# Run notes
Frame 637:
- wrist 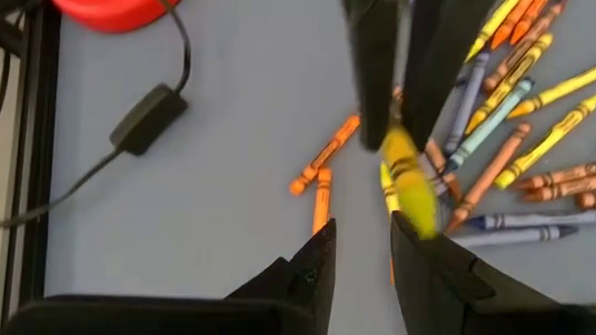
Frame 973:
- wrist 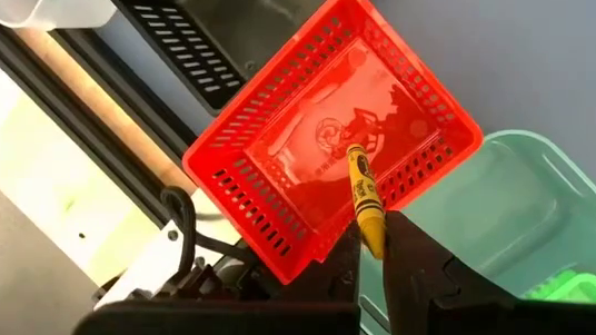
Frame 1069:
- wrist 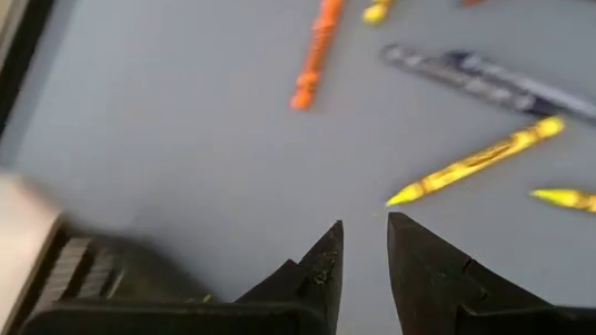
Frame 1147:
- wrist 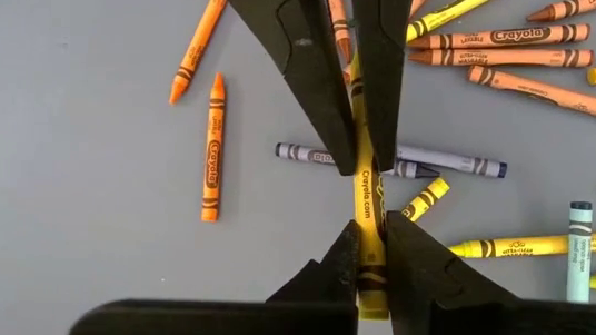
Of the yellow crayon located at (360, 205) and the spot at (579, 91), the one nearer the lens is the yellow crayon located at (360, 205).
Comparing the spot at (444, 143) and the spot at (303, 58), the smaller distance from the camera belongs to the spot at (303, 58).
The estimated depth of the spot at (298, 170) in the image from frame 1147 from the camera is 21.1 centimeters.
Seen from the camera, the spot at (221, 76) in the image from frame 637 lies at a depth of 29.8 centimeters.
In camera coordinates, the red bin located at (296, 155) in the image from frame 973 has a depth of 27.4 centimeters.
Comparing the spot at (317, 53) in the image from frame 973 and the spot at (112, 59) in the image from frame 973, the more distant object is the spot at (112, 59) in the image from frame 973.
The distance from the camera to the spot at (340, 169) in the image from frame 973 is 26.7 centimeters.
